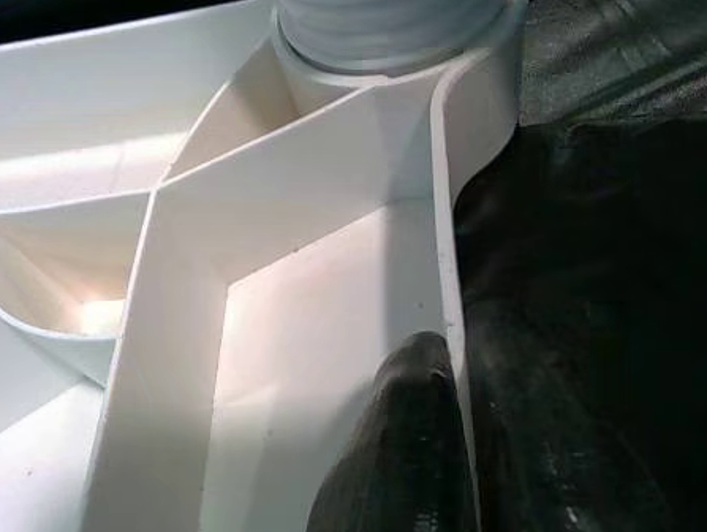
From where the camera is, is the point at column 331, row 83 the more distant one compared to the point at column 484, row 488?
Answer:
Yes.
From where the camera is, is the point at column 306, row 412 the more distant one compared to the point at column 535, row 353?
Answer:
Yes.
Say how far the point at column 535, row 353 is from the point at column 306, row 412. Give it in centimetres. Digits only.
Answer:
6.7
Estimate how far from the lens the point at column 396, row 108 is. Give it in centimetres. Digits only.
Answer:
13.7
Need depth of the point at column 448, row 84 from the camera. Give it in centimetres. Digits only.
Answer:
13.2
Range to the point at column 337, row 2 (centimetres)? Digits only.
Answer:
12.8
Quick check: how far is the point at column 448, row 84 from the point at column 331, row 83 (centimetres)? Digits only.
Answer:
2.6
